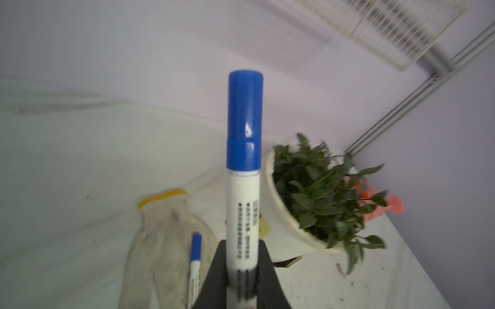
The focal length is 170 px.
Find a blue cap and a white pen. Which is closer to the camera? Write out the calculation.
Blue cap: at (245, 80), depth: about 6.0 cm
White pen: at (196, 259), depth: about 25.2 cm
Compare the depths: 6.0 < 25.2
Closer to the camera: blue cap
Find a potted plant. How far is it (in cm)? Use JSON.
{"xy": [320, 190], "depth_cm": 20.4}
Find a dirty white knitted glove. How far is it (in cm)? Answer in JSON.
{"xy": [158, 258], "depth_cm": 24.3}
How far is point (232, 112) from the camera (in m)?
0.06
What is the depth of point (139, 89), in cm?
38.0
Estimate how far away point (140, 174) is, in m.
0.31
